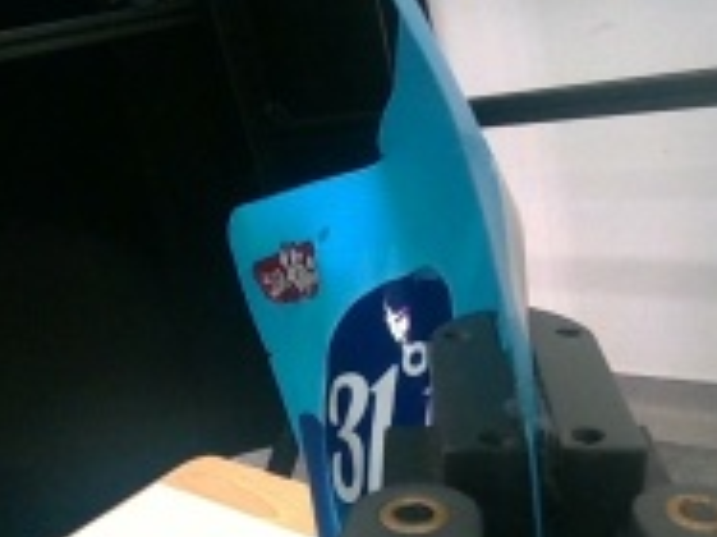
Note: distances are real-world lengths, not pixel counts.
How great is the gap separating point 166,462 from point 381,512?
1.565 meters

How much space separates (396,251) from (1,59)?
1239 mm

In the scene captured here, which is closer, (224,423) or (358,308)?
(358,308)

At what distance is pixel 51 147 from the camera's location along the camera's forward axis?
1350 mm

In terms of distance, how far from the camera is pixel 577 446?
0.247 feet

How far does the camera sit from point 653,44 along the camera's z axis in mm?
1506

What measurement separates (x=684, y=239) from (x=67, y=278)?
1.148m

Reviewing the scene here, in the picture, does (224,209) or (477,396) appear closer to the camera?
(477,396)

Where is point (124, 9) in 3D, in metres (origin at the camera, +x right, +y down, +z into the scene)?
(-0.366, -0.408, 1.396)

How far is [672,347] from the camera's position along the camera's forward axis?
173.5 cm

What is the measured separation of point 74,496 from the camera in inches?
55.97

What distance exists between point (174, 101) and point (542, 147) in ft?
2.480

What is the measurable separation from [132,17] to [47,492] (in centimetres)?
77.7

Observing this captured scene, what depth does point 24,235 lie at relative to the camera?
1.330 meters

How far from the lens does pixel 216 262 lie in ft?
5.252

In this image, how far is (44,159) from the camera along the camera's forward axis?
1.342 metres

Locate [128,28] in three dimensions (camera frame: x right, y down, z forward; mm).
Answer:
(-358, -375, 1385)

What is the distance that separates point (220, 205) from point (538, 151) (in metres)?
0.678

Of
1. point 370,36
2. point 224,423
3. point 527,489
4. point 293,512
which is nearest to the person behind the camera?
point 527,489

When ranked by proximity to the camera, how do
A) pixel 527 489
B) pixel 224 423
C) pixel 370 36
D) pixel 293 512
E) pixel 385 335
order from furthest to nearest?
pixel 224 423, pixel 370 36, pixel 293 512, pixel 385 335, pixel 527 489

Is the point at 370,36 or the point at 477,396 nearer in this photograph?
the point at 477,396

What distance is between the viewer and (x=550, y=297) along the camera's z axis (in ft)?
6.219

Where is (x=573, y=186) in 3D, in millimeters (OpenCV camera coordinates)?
(457, -173, 1748)
